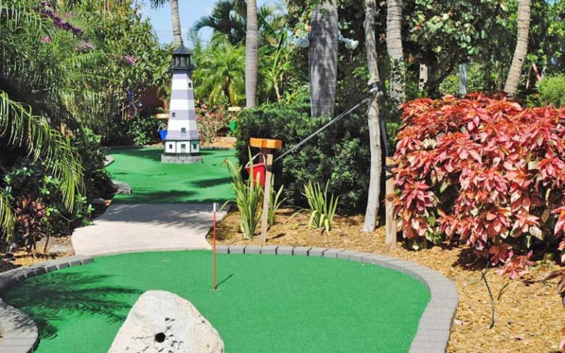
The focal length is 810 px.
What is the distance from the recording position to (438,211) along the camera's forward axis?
8.30m

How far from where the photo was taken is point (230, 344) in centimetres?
573

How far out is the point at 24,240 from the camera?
9094 mm

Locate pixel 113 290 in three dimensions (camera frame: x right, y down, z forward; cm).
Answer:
(-154, 104, 738)

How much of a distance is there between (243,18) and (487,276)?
106ft

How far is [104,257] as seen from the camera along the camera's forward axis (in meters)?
8.84

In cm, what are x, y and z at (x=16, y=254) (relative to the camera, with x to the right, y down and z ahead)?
(-290, 86, 884)

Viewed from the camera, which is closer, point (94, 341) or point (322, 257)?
point (94, 341)

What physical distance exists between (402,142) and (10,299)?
417 centimetres

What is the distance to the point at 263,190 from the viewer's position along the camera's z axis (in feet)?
34.1

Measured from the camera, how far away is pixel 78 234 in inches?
381

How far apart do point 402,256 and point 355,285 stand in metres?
1.26

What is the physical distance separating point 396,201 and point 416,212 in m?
0.24

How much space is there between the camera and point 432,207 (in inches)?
334

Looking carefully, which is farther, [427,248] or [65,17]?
[65,17]

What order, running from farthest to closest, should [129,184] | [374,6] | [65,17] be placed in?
[129,184] > [65,17] > [374,6]

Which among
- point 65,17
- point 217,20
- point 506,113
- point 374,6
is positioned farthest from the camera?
point 217,20

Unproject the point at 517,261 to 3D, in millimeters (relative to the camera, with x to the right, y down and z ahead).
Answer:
(2145, 775, 7387)

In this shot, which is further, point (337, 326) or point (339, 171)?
point (339, 171)

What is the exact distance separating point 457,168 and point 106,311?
357 cm

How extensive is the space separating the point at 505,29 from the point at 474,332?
11.6 meters

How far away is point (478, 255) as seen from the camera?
25.3ft

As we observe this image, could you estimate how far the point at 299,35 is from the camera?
14.7m
